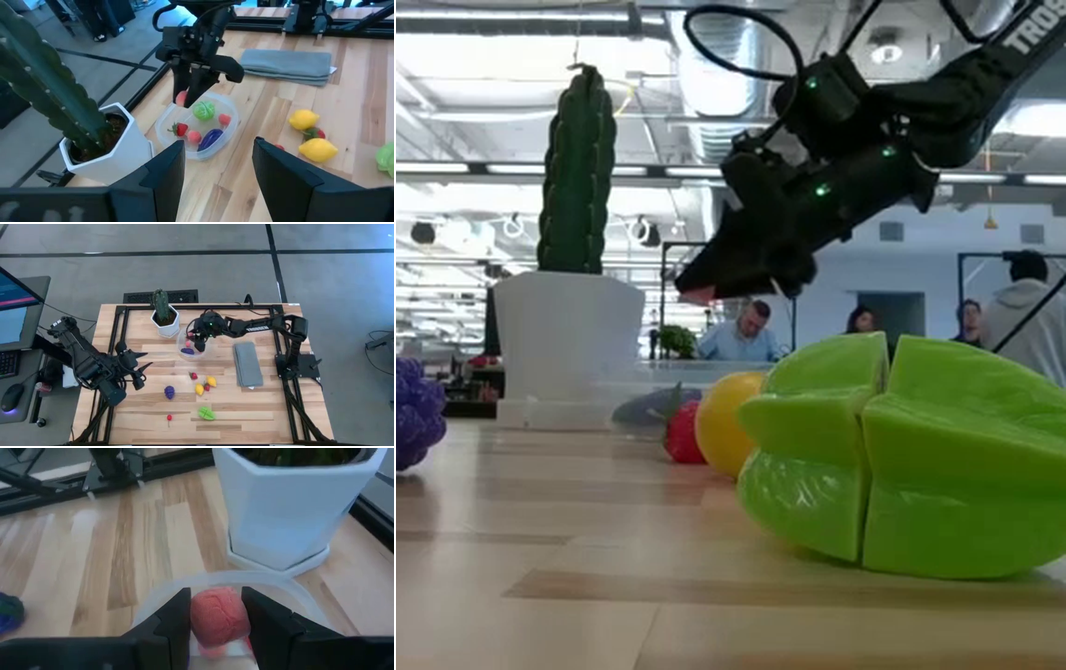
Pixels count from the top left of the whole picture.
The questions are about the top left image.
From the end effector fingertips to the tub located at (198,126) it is 38.1cm.
